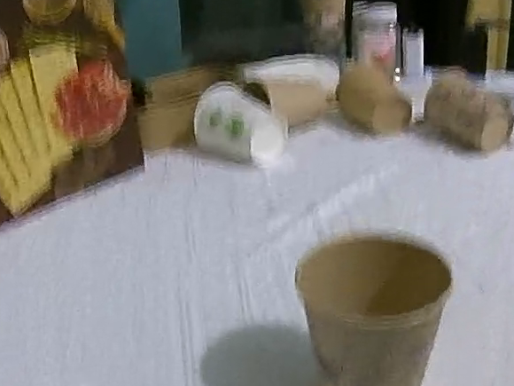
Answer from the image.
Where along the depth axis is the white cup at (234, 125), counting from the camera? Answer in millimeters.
555 millimeters.
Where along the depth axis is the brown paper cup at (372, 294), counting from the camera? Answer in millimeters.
298 millimeters.
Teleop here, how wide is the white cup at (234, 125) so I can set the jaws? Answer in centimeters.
roughly 6.9 centimeters
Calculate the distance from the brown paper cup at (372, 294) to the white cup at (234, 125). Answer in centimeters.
Best guess: 31.8 centimeters.
